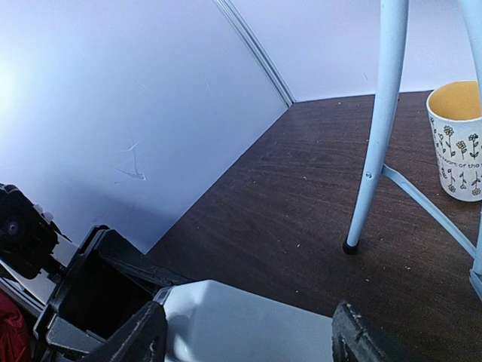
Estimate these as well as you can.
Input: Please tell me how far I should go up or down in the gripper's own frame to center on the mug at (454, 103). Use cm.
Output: 8.0 cm up.
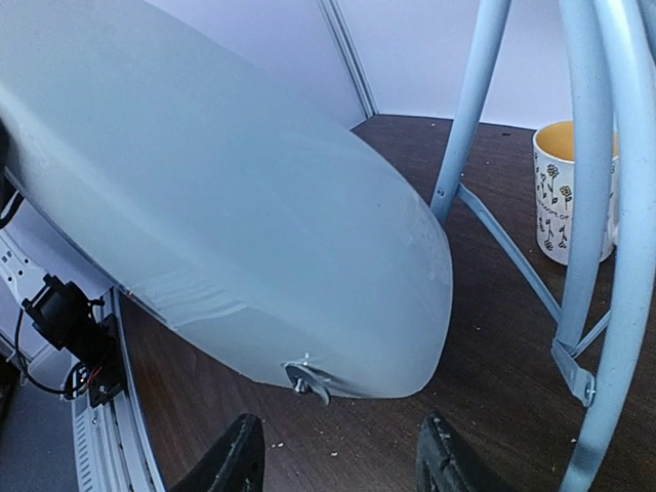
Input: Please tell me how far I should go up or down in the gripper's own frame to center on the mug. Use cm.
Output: 6.6 cm up.
